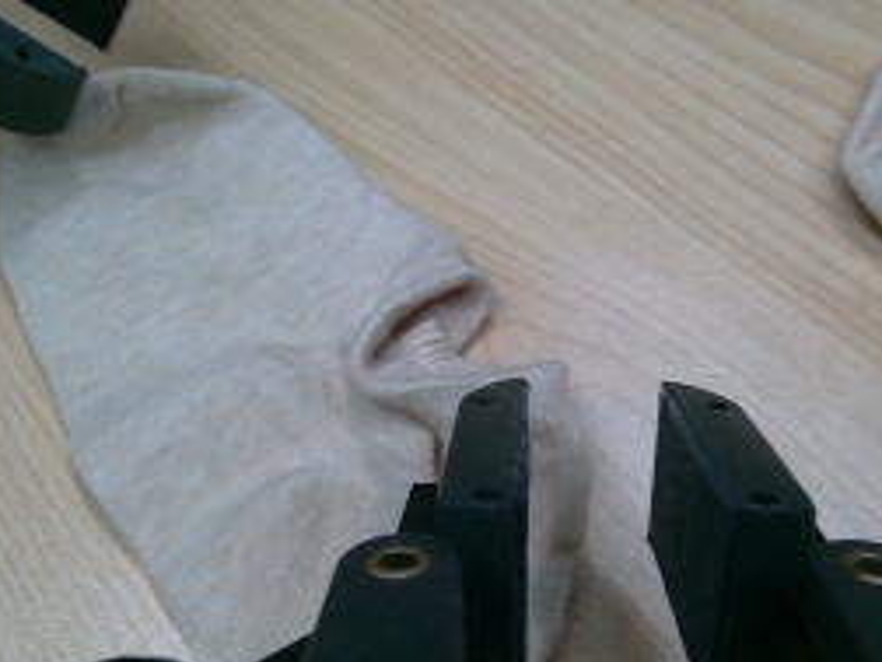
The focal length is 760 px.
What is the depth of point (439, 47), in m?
0.204
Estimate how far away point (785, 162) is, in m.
0.170
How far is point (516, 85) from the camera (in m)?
0.193
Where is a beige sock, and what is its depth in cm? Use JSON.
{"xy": [250, 306], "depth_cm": 15.6}
